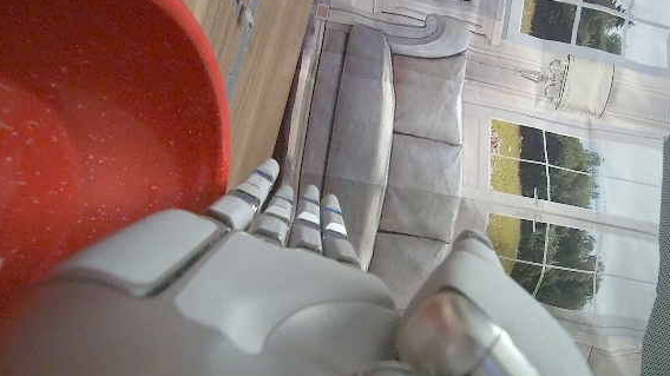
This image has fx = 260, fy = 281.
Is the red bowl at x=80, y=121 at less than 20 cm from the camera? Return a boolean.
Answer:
true
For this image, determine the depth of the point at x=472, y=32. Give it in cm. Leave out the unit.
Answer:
55.2
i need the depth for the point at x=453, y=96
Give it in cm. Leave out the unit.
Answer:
54.9
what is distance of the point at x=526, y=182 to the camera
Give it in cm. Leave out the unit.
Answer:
51.9
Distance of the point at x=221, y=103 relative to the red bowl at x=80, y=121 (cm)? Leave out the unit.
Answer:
5.5
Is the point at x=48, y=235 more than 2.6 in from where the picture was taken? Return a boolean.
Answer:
true
